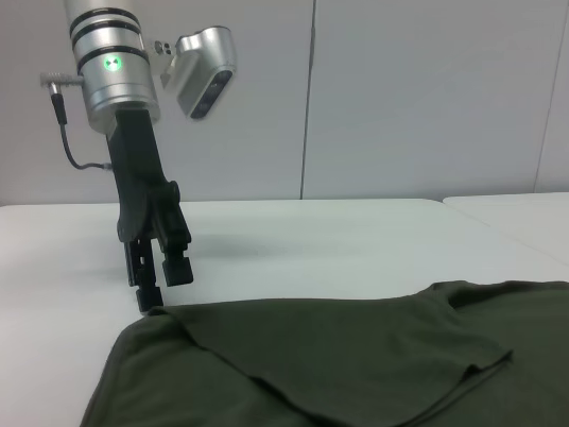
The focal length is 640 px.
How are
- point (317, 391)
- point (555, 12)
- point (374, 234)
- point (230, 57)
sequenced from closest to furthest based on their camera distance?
point (317, 391), point (230, 57), point (374, 234), point (555, 12)

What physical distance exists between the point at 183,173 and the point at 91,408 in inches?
19.88

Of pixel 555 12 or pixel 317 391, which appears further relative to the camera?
pixel 555 12

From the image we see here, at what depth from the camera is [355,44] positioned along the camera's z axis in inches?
34.06

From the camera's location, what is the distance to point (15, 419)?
38.2cm

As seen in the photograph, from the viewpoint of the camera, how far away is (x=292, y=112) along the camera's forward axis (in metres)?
0.869

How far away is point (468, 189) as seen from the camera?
0.995 meters

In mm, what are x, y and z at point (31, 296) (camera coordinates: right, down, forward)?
(-215, 71, 550)

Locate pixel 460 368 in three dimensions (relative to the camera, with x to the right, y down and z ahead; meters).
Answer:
(0.121, 0.107, 0.444)

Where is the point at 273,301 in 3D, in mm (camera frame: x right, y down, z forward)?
(-9, 73, 530)

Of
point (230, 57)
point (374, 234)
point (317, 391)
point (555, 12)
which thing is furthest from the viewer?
point (555, 12)

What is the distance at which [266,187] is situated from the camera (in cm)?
89.5

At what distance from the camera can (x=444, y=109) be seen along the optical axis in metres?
0.937

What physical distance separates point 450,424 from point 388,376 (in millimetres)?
59

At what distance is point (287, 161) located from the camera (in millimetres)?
891

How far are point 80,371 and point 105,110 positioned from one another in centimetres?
20.5

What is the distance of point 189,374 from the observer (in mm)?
423

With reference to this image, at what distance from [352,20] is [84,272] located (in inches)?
19.02

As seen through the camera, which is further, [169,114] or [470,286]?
[169,114]

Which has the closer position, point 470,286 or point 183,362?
point 183,362

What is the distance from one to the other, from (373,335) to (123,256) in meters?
0.289

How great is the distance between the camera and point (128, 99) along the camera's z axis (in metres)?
0.518

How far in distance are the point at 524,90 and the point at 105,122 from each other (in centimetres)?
67.7
